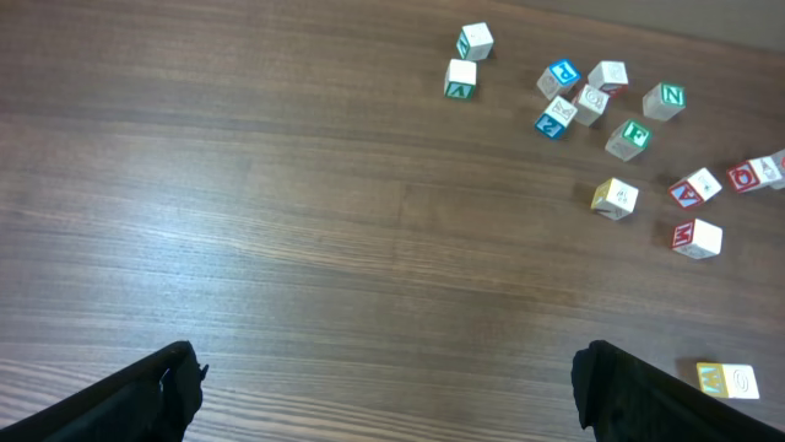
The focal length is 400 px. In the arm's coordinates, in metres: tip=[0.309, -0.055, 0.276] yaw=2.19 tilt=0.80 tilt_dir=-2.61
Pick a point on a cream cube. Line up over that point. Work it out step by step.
Cream cube: at (615, 195)
Going straight down, the gripper lands at: (360, 361)
Error right in the picture ~ 0.258 m
Error up in the picture ~ 0.166 m
Picture right, in the arm's axes = (cos(yaw), sin(yaw)) = (cos(2.19), sin(2.19)) = (-0.580, 0.814)
Picture up, in the arm's axes = (-sin(yaw), cos(yaw)) = (-0.814, -0.580)
Move = error right * picture right + error up * picture up = 0.258 * (-0.580, 0.814) + 0.166 * (-0.814, -0.580) = (-0.285, 0.114) m
Target = tip + move = (0.309, -0.055) + (-0.285, 0.114) = (0.024, 0.059) m
Distance to move = sqrt((-0.285)**2 + 0.114**2) = 0.307 m
Lined up before moving (within 0.02 m)? 0.307 >= 0.02, so no
